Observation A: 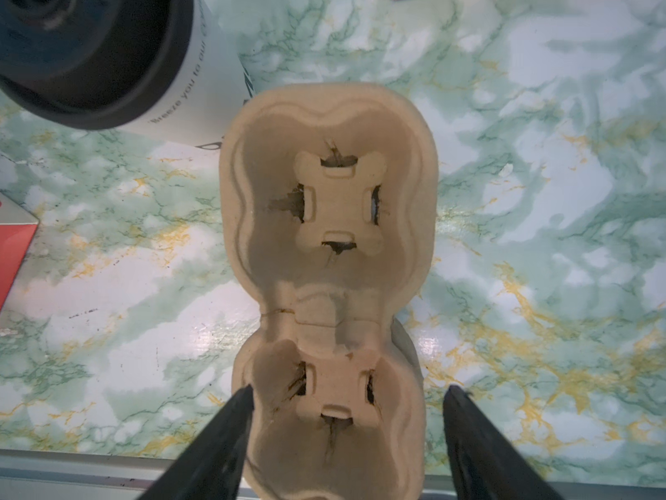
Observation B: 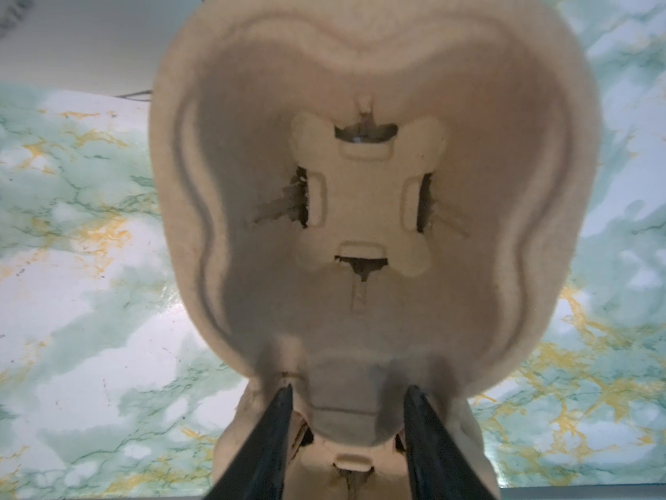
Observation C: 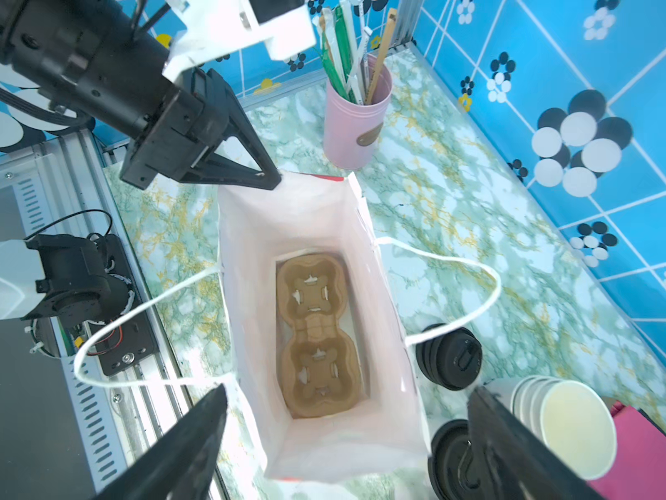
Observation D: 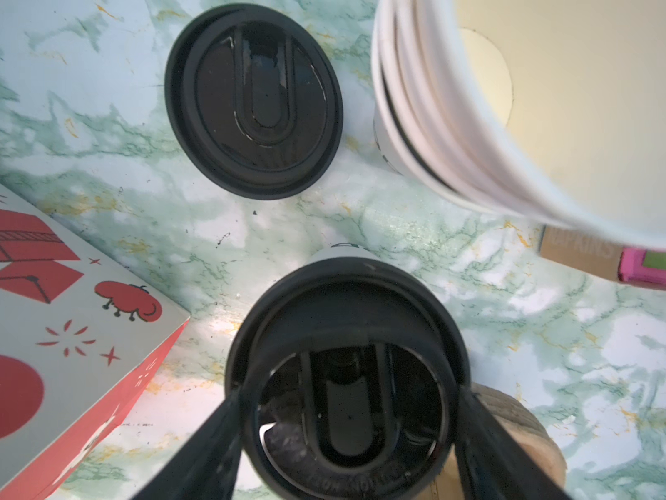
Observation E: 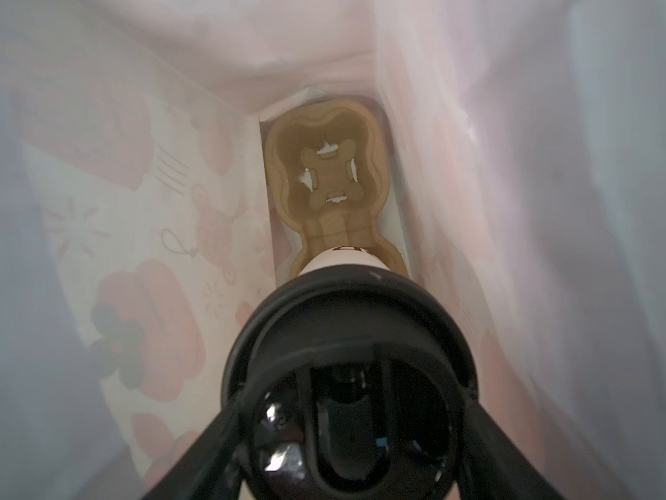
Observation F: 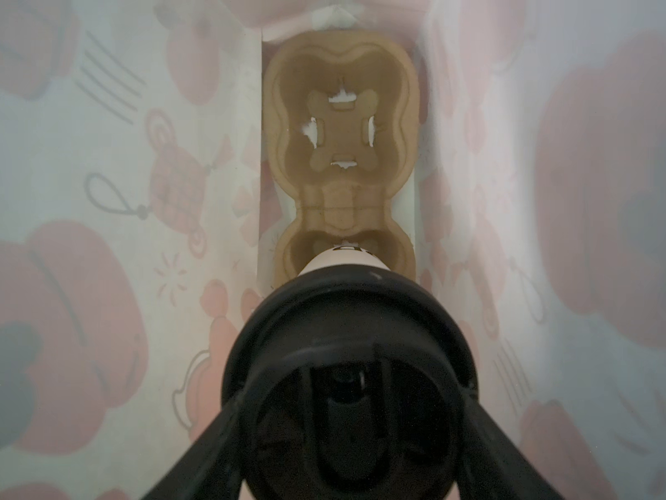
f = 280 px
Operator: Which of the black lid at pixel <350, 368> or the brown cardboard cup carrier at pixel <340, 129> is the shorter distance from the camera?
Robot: the black lid
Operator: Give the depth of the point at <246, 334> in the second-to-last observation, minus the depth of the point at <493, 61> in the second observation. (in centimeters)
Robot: 3.3 cm
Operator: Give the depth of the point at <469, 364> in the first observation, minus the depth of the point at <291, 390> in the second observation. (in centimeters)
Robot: 11.9 cm
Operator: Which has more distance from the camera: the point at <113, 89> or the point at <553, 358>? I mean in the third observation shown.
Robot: the point at <553, 358>
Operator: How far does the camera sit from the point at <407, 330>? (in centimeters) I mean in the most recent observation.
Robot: 8.2 cm
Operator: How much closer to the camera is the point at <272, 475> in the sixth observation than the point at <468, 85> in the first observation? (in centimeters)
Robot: 10.8 cm
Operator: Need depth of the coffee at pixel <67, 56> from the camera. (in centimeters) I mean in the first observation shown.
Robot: 9.7 cm
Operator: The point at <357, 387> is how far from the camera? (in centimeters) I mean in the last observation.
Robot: 8.1 cm
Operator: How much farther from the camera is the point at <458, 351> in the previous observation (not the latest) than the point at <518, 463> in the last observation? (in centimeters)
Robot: 2.3 cm
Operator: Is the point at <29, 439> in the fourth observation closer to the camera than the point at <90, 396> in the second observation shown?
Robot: yep
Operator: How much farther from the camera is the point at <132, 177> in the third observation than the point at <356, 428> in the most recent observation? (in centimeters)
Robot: 8.9 cm
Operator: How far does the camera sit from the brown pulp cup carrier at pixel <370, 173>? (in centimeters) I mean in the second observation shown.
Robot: 10.3 cm
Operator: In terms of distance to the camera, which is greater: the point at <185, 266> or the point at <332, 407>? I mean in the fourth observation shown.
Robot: the point at <185, 266>
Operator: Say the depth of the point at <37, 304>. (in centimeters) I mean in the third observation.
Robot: 31.2 cm
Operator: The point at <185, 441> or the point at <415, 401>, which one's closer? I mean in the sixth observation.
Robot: the point at <415, 401>
